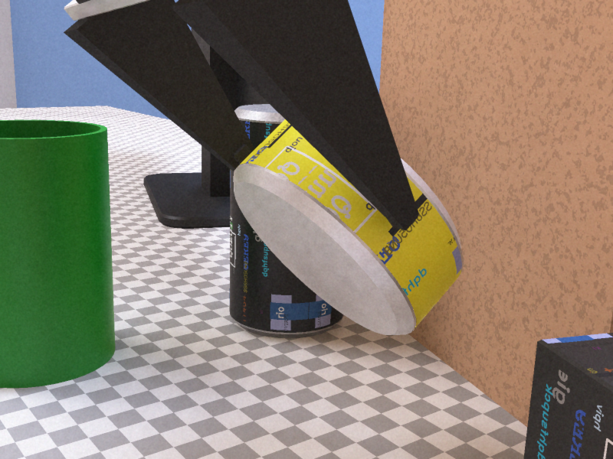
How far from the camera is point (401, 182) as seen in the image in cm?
21.1

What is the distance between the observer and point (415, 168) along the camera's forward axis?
393 millimetres

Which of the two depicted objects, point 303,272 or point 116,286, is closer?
point 303,272

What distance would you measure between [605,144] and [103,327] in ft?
0.786

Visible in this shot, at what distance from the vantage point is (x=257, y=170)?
239mm

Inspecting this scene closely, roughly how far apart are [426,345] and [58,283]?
0.626 ft

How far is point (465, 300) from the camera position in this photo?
35.4 cm

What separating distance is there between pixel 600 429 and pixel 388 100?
0.271 metres

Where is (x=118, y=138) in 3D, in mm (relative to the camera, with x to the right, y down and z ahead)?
(-299, -144, 1165)

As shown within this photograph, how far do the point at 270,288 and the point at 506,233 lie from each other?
130 millimetres

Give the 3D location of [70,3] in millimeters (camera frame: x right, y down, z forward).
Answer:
(-84, -81, 263)

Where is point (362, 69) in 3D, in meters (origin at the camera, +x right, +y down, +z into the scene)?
(0.014, -0.042, 0.190)

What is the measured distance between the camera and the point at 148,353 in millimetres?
376

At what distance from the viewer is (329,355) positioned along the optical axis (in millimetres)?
380

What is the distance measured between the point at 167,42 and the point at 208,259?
28.9 centimetres

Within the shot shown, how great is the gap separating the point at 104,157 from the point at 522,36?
0.638 ft

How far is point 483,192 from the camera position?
0.334 meters

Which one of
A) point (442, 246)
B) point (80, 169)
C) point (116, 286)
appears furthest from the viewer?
point (116, 286)

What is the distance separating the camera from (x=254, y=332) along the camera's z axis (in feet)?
1.324

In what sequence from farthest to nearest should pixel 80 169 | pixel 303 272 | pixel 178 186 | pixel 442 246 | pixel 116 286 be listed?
pixel 178 186 > pixel 116 286 > pixel 80 169 > pixel 303 272 > pixel 442 246

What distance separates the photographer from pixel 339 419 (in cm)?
31.6

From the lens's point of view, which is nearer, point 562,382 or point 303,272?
point 562,382

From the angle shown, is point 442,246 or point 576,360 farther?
point 442,246
